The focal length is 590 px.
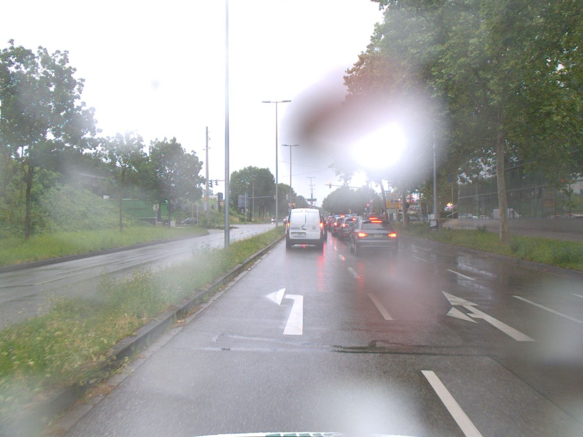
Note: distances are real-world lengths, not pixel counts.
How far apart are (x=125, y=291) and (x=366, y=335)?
11.7 ft

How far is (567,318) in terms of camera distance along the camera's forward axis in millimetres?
9088

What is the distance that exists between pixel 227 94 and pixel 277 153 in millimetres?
27816

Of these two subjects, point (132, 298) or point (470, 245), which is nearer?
point (132, 298)

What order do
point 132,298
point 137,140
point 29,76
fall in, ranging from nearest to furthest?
1. point 132,298
2. point 29,76
3. point 137,140

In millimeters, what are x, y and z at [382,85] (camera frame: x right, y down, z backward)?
(4435, -6166, -28684)

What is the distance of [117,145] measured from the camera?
42.9 meters

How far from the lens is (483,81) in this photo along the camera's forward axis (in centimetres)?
2754

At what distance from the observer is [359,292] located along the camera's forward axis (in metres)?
11.6

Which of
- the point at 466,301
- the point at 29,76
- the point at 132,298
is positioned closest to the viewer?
the point at 132,298

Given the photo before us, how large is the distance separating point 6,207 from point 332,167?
45.4 m

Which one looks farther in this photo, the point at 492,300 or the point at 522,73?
the point at 522,73

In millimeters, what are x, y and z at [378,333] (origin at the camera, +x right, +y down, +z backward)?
(1122, 1420, -7640)

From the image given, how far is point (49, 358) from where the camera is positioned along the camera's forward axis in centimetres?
481

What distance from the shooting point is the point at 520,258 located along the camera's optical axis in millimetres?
20636

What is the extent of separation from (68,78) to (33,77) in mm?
2051

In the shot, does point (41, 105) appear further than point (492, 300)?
Yes

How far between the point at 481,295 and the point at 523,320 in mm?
2526

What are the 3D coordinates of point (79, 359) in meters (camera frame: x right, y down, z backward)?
(-1.73, 1.10, -4.78)

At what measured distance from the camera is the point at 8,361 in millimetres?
4279

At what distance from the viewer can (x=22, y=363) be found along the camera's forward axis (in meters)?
4.44

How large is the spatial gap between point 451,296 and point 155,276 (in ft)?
18.2

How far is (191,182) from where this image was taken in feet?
186
